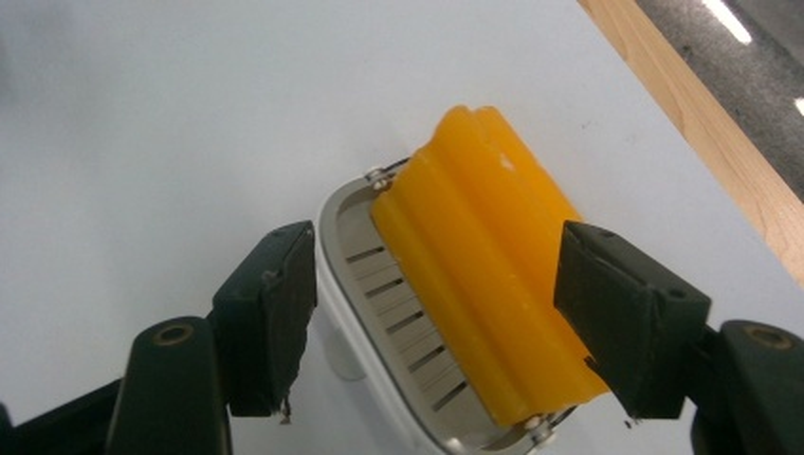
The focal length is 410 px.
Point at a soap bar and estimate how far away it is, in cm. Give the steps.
Pixel: (471, 213)
Endpoints: (430, 142), (584, 401)
Span in pixels = √((584 − 430)² + (401 − 142)²) = 301 px
True span ≈ 10.8 cm
Depth = focal length × true span / span in pixels = 410 × 10.8 / 301 = 14.7 cm
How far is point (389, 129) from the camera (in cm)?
24.2
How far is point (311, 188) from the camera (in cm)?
22.8
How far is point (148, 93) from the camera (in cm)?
24.1
